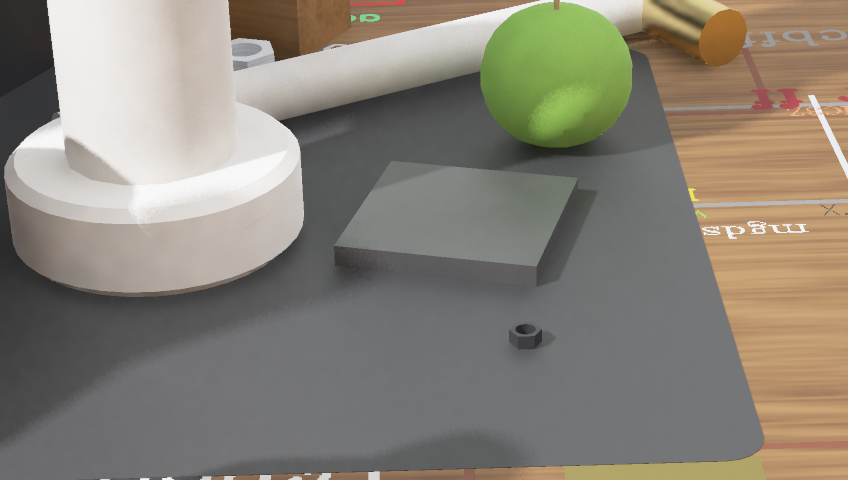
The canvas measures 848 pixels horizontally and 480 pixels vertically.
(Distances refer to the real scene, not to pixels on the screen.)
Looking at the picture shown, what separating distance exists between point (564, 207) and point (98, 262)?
0.572 ft

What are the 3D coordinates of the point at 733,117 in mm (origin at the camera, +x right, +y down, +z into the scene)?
(130, -52, 833)

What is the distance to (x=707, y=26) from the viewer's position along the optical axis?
0.871 m

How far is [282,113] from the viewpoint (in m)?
0.829

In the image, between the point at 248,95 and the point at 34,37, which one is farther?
the point at 34,37

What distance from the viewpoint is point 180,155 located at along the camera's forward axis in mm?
705

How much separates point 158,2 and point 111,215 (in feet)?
0.249

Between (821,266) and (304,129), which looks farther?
(304,129)

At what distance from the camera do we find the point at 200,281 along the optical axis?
702 mm

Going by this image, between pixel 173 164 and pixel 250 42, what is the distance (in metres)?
0.193

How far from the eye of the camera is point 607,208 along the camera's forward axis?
759 millimetres

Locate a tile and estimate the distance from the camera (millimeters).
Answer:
(459,223), 732 millimeters

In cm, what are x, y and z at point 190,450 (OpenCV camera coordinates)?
(-7.3, 6.5, 61.5)

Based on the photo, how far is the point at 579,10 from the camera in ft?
2.599

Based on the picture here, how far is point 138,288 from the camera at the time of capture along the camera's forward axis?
2.293ft

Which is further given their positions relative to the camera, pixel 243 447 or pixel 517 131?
pixel 517 131

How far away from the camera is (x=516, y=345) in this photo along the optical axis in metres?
0.665

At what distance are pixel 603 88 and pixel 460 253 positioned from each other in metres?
0.111
